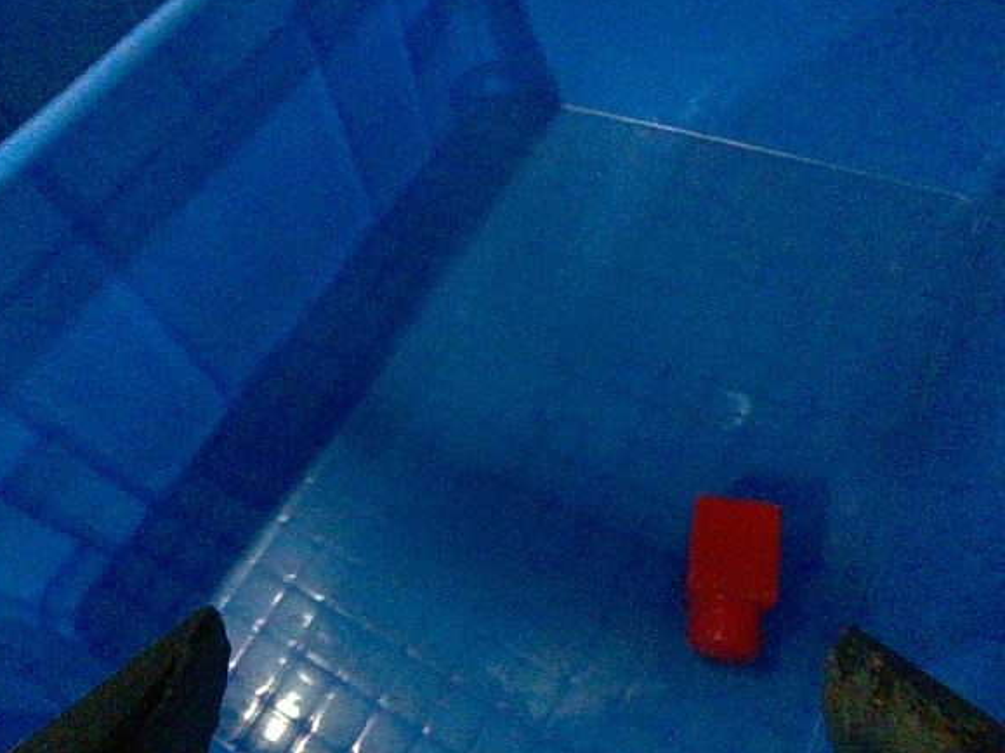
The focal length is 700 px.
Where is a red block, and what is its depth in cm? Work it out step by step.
Position in the image: (736, 573)
Edge pixels: (728, 663), (739, 499)
Size in pixels = √((739 - 728)² + (663 - 499)²) = 164 px
Real size ≈ 6.1 cm
Distance = focal length × real size / size in pixels = 700 × 6.1 / 164 = 26.0 cm
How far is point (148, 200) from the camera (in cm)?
26.9
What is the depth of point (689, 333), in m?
0.350
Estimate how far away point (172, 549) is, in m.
0.327
